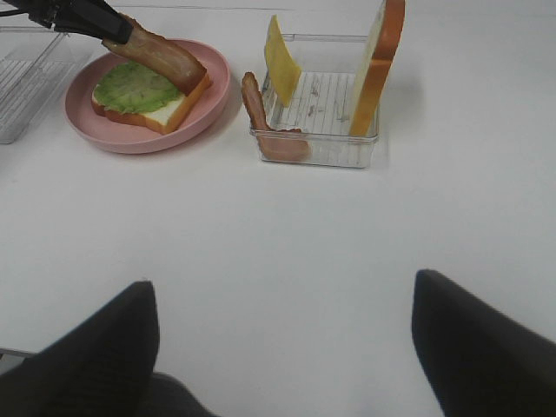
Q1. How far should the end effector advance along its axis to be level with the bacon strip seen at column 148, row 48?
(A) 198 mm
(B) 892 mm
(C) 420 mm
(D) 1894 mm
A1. (C)

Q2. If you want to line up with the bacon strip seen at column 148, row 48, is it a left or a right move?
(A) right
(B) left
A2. (B)

